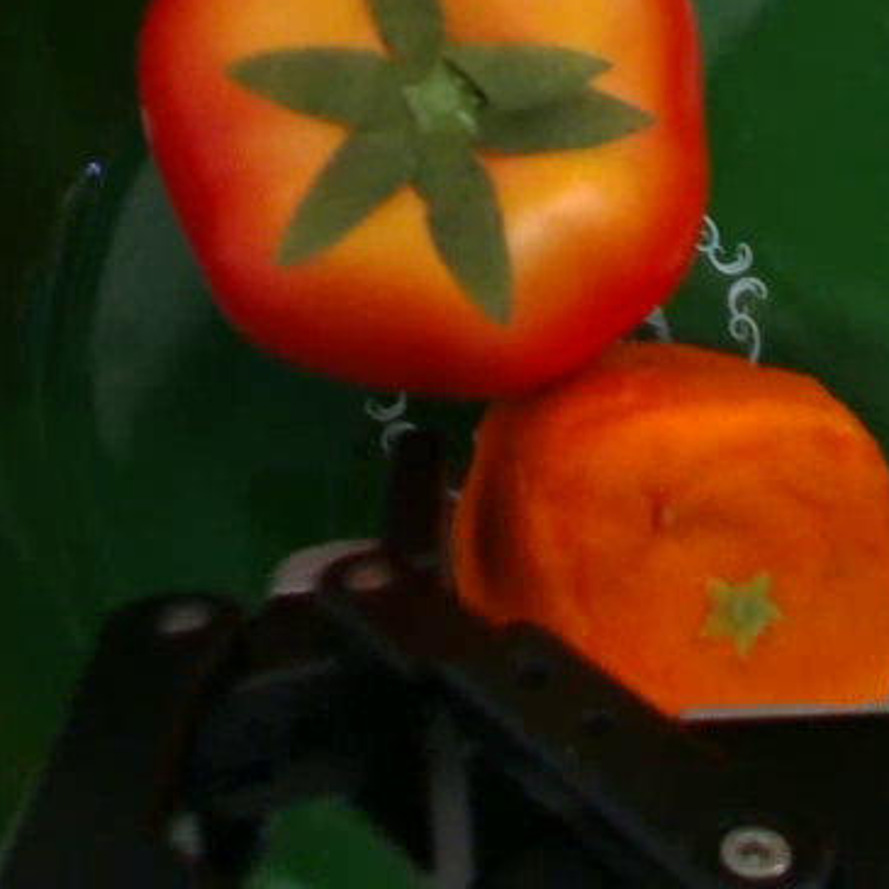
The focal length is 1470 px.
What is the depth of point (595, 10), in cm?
17.0
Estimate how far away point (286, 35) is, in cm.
16.5
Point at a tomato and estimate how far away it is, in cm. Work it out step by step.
Position in the image: (422, 54)
Edge pixels: (188, 233), (688, 2)
Size in the image = √((688 − 188)² + (233 − 2)²) = 551 px
Real size ≈ 6.6 cm
Distance from the camera = focal length × real size ÷ size in the image = 1470 × 6.6 ÷ 551 = 17.6 cm
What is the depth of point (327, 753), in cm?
13.6
